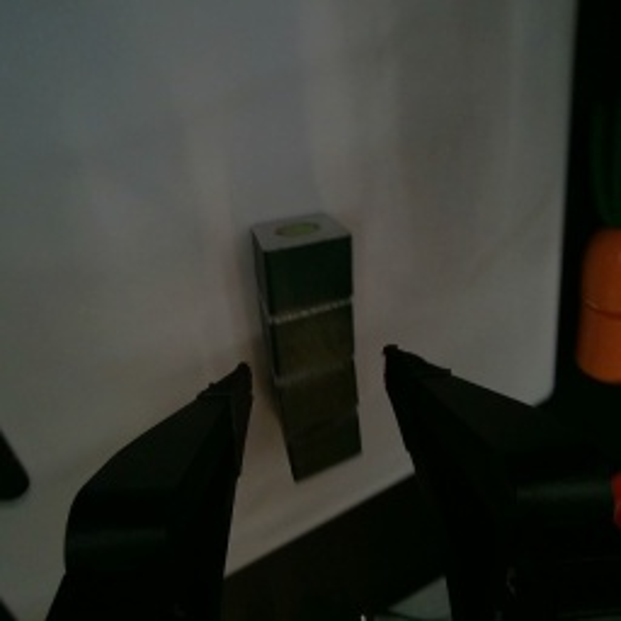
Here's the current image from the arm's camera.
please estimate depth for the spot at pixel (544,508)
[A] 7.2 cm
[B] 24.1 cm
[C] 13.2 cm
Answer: [A]
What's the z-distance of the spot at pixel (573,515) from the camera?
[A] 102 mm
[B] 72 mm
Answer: [B]
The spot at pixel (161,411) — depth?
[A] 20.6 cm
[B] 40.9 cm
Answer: [A]
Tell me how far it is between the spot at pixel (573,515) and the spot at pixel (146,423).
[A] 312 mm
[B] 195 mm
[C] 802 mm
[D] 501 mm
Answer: [B]
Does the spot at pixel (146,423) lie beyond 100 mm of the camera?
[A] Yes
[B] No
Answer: [A]
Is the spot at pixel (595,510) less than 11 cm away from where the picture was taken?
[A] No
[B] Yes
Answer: [B]
